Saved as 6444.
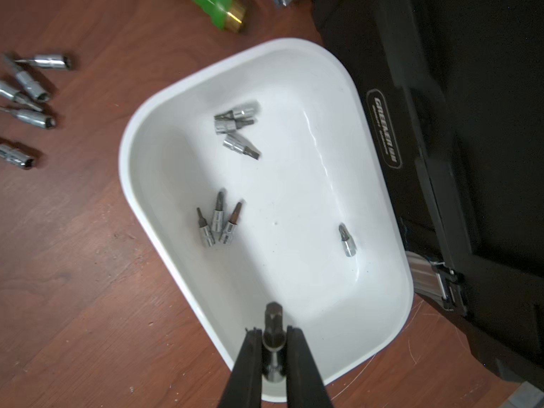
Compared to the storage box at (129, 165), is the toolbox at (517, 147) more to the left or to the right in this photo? right
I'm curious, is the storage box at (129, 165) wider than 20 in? no
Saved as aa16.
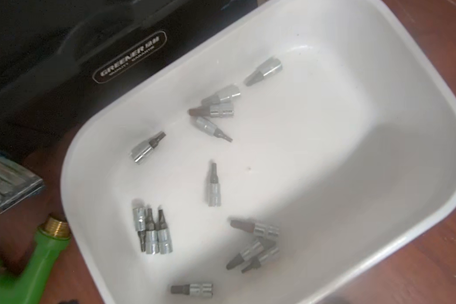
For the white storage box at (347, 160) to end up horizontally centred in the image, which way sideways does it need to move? left
